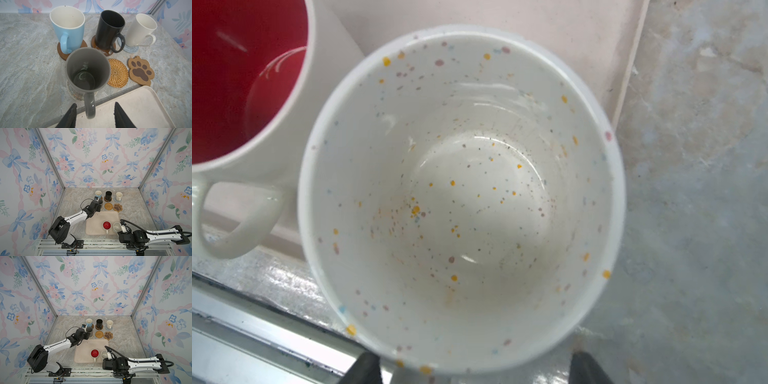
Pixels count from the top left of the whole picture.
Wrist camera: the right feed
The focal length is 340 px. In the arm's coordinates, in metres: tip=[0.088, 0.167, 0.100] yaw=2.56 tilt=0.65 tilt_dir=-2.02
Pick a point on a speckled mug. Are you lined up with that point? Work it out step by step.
Speckled mug: pixel (461, 197)
Spot straight below the gripper: (469, 371)
Error right in the image ≈ -0.013 m
Error up in the image ≈ 0.054 m
Image right, in the arm's axes = (cos(yaw), sin(yaw)) = (cos(2.56), sin(2.56)) = (-0.836, 0.549)
Image up, in the arm's axes = (-sin(yaw), cos(yaw)) = (-0.549, -0.836)
Move = error right × image right + error up × image up = -0.013 × (-0.836, 0.549) + 0.054 × (-0.549, -0.836) = (-0.019, -0.052) m
Goal = tip + move = (0.088, 0.167) + (-0.019, -0.052) = (0.069, 0.115) m
Length of the move = √((-0.019)² + (-0.052)²) = 0.055 m
Lined up (within 0.02 m)? 0.055 ≥ 0.02, so no
